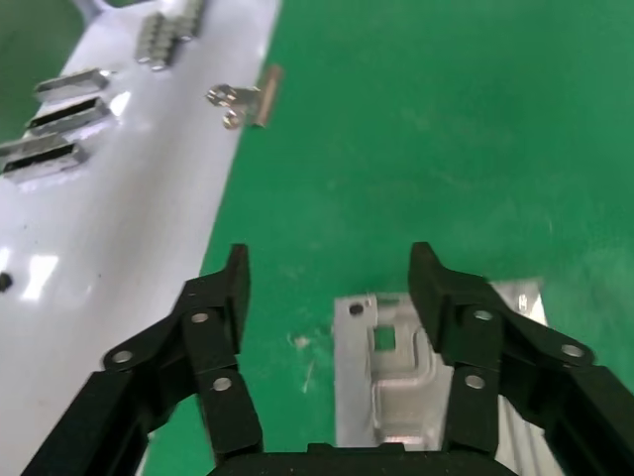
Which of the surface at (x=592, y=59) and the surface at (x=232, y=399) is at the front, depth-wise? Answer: the surface at (x=232, y=399)
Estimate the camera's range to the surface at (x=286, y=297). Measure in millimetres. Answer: 265 mm
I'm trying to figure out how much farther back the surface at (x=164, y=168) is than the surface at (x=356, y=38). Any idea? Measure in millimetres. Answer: 130 mm
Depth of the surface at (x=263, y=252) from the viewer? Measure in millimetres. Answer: 286 mm
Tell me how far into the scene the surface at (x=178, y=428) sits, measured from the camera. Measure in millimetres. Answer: 244 mm
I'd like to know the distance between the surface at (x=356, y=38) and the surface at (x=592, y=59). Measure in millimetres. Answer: 180 mm
